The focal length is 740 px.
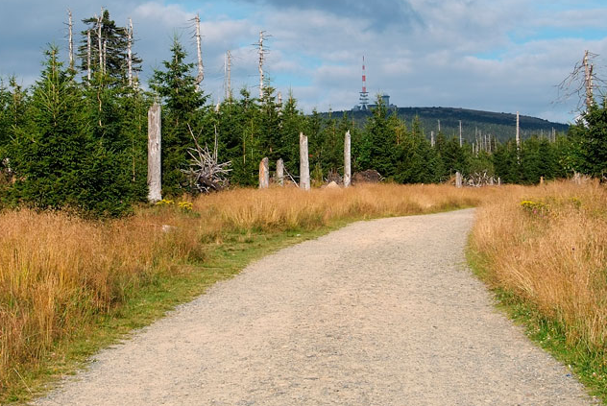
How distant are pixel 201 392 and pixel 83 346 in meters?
2.09

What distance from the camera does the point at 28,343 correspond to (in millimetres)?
7057

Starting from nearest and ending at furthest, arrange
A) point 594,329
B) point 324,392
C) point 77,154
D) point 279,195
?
point 324,392 → point 594,329 → point 77,154 → point 279,195

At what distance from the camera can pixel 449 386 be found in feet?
20.7

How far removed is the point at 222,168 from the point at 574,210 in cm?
1860

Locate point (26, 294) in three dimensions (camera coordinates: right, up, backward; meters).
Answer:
(-3.20, -1.05, -8.44)

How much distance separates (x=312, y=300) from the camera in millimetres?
10130

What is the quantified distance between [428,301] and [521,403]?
4.34 meters

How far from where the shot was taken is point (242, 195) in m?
24.2

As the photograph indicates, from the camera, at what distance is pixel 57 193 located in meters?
16.4

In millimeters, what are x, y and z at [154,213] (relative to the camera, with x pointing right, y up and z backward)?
(-3652, -255, -17922)

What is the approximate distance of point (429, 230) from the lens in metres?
20.5

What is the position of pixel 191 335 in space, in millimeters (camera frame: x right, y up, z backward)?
(-1228, -1438, -8141)

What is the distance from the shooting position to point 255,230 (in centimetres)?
1986

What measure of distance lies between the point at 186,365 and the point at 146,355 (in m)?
0.60

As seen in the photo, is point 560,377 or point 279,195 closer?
point 560,377

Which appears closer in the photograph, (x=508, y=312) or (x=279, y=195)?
(x=508, y=312)

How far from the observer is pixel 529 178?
72.7 m

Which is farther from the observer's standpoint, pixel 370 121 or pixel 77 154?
pixel 370 121

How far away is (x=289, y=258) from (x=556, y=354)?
25.5ft

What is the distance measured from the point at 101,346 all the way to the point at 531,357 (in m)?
4.27

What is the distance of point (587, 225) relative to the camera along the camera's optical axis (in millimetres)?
12183

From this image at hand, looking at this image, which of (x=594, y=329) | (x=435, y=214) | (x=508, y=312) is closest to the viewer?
(x=594, y=329)
